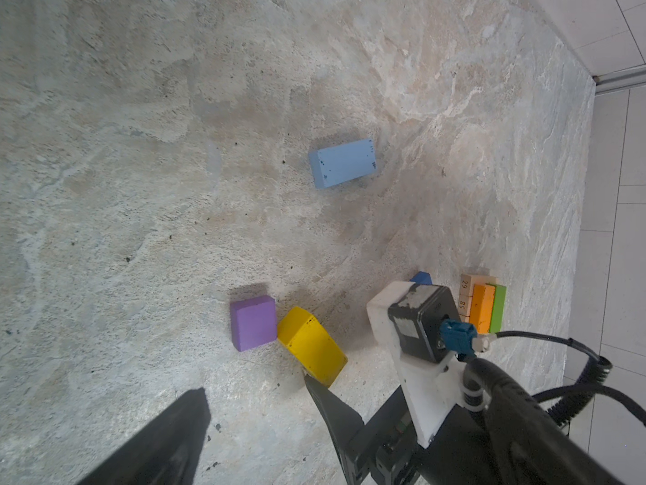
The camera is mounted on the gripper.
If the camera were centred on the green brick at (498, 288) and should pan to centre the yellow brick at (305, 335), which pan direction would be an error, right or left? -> Right
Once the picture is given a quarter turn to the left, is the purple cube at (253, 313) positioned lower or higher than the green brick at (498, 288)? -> Lower
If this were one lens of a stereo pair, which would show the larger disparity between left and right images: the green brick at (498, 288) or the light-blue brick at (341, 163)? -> The light-blue brick
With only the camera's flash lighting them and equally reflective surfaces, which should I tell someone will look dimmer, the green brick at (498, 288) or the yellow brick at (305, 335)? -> The green brick
